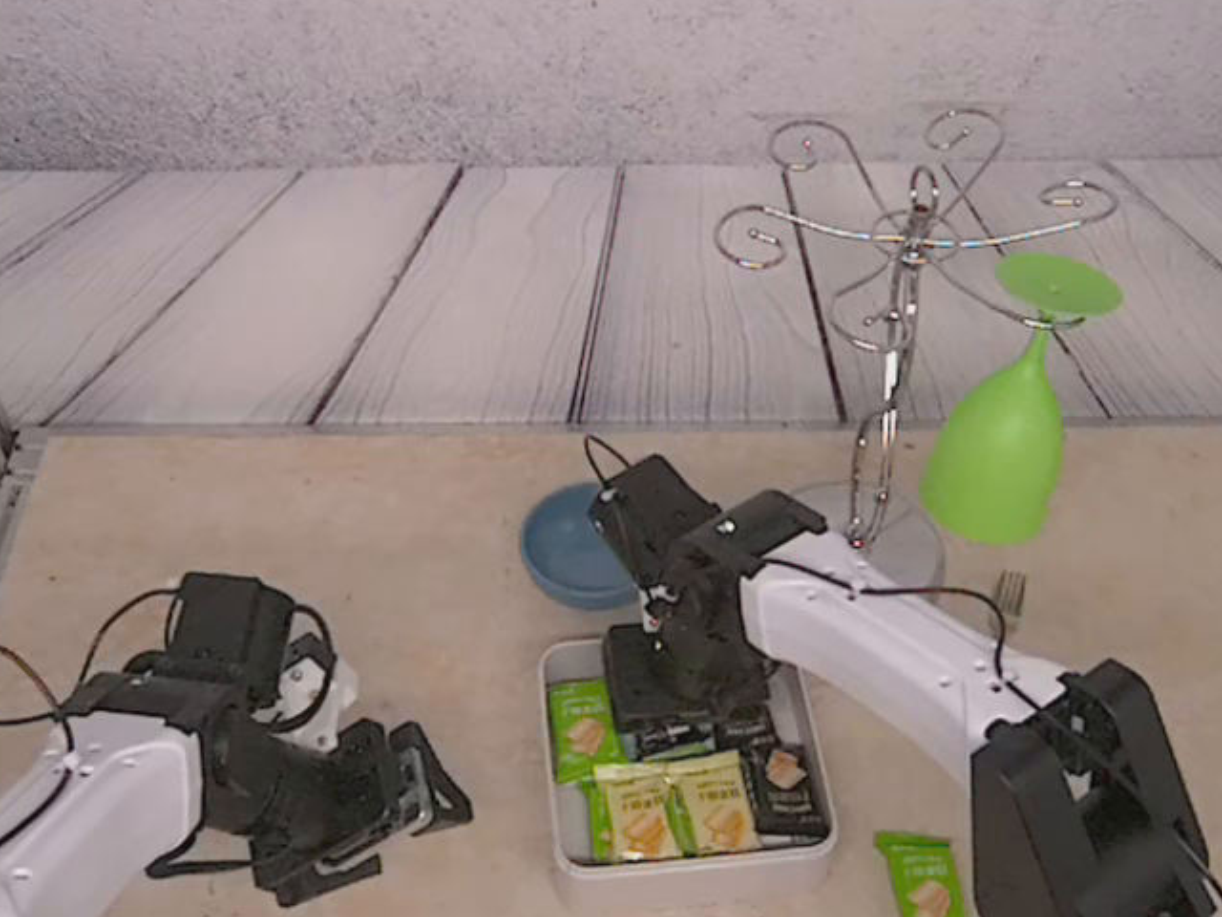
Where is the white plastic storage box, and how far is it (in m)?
(799, 874), 0.955 m
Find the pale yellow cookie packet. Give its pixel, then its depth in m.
(709, 797), 0.971 m
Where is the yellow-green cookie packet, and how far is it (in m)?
(644, 824), 0.959 m
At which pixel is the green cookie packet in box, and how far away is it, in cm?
(585, 719), 101.2 cm
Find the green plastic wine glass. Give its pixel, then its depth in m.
(993, 478), 0.905 m
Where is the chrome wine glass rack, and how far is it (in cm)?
(902, 239), 90.5 cm
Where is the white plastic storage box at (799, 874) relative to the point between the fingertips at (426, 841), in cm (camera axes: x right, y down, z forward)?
23.9, 3.4, 6.1
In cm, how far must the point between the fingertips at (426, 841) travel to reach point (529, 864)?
10.4
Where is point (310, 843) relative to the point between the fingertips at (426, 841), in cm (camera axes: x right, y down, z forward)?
-5.2, -2.0, -10.0
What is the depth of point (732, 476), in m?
1.21
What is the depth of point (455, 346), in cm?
121.1
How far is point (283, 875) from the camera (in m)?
0.81
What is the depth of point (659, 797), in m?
0.97
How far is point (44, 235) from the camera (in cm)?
112.5
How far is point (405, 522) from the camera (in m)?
1.19
